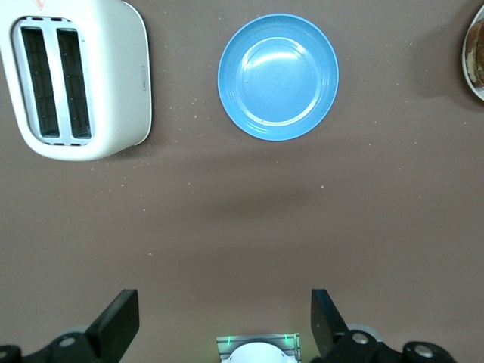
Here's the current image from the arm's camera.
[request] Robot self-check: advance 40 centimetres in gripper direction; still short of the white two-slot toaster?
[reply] no
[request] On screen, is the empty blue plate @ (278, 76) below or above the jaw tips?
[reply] above
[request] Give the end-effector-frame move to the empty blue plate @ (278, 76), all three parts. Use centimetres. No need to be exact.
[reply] right 7, up 22 and forward 35
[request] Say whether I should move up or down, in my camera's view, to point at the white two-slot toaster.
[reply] up
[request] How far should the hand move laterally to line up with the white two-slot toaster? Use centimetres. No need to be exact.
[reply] left 21
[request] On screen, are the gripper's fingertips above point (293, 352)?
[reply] yes
